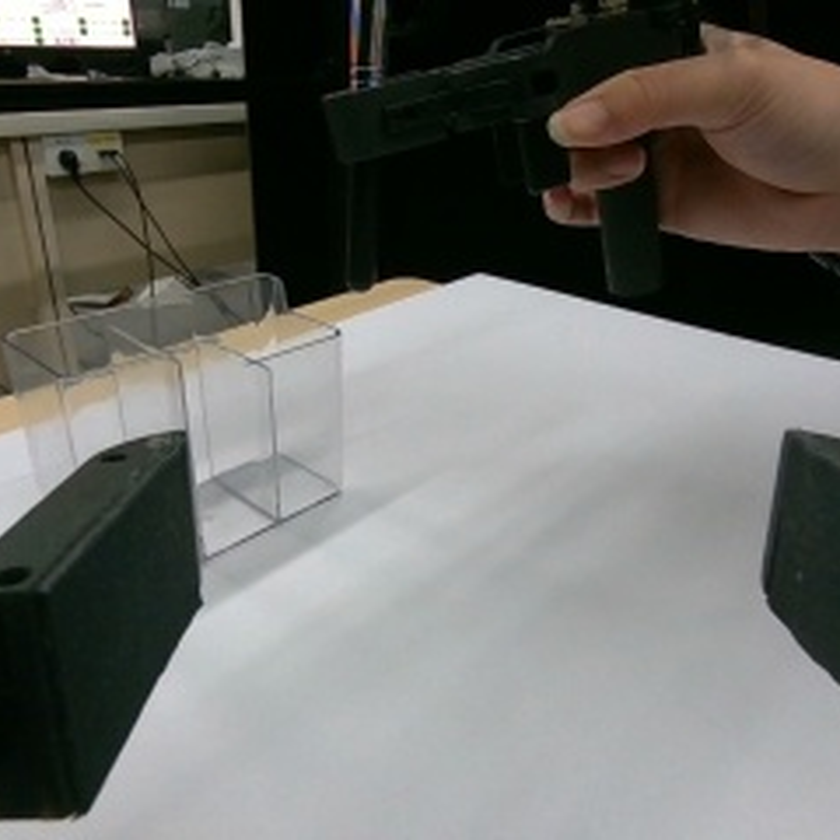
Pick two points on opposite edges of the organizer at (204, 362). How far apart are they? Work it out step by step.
Real size ≈ 13.1 cm
Opposite edges: (32, 465), (337, 384)
Apparent size = √((337 - 32)² + (465 - 384)²) = 316 px
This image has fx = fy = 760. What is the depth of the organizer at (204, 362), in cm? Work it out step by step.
Depth = focal length × real size / apparent size = 760 × 13.1 / 316 = 31.5 cm
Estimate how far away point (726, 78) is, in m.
0.253
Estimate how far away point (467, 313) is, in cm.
64.8
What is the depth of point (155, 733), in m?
0.253
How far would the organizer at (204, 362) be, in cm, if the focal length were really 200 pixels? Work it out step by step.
Depth = focal length × real size / apparent size = 200 × 13.1 / 316 = 8.3 cm
